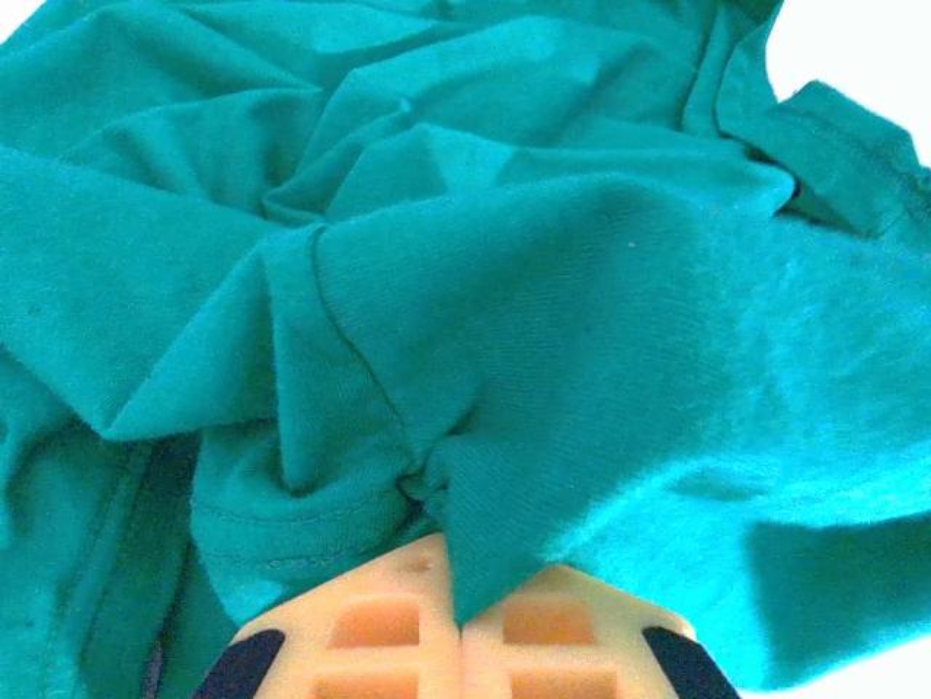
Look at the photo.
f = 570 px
1. I need to know whether the fabric at column 582, row 290 is less than 5 inches from the hand's fingertips. Reply YES or NO.
YES
